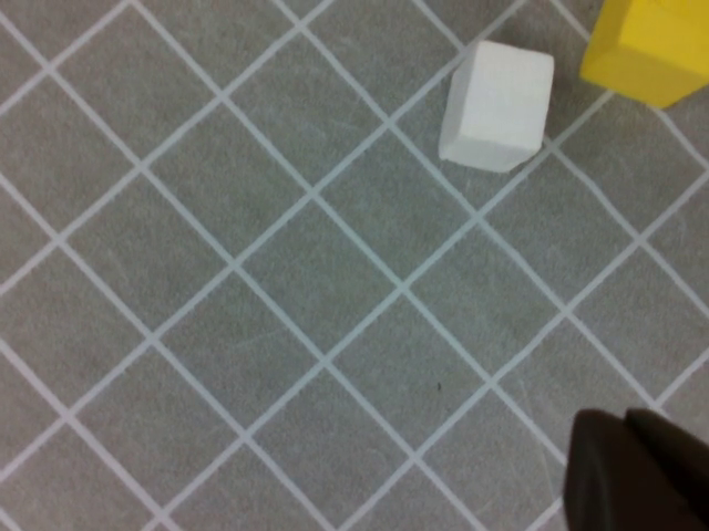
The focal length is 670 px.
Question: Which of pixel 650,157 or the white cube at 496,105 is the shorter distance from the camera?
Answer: the white cube at 496,105

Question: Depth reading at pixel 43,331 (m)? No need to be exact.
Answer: 0.24 m

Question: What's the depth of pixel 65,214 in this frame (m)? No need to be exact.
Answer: 0.24 m

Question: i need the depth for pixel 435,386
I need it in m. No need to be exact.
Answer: 0.24 m

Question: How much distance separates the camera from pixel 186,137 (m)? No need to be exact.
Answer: 0.24 m

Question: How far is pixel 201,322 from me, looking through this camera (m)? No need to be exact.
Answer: 0.24 m

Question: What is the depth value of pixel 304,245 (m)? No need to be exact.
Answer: 0.24 m

